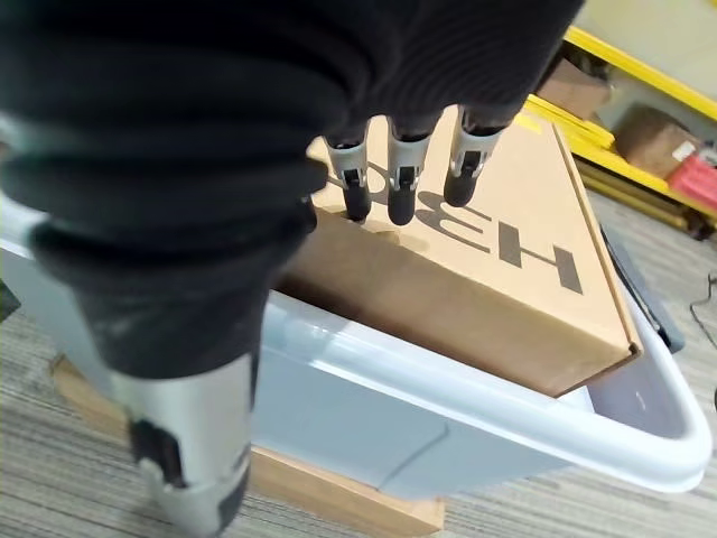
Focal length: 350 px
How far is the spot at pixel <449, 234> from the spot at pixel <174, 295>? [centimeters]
16.6 cm.

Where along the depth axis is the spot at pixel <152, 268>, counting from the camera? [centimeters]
7.3 cm.

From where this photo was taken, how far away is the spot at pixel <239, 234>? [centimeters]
7.6 cm.

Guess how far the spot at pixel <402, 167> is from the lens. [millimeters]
146 mm.

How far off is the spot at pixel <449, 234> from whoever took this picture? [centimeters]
20.7 cm.

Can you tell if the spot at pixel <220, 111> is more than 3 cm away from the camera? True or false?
True.

